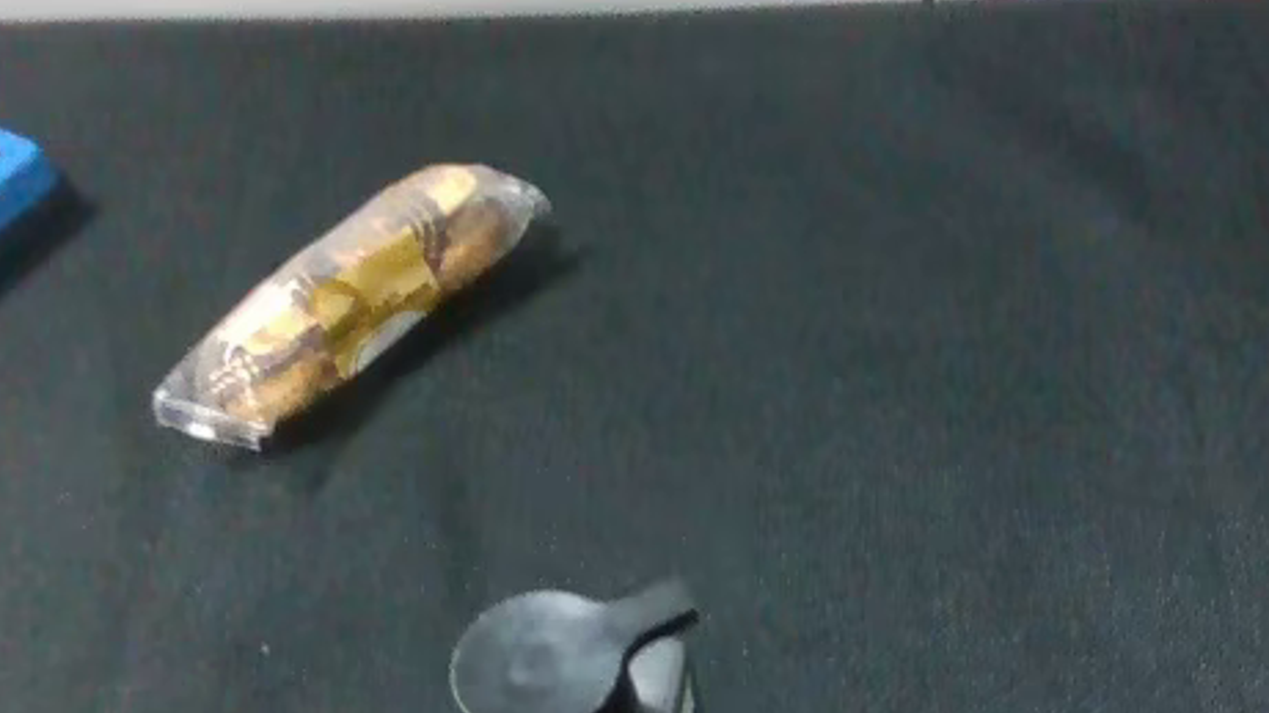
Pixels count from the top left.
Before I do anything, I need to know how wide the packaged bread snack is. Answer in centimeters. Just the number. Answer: 3.9
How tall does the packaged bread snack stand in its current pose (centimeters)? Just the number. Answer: 3.6
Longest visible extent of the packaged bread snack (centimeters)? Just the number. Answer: 13.2
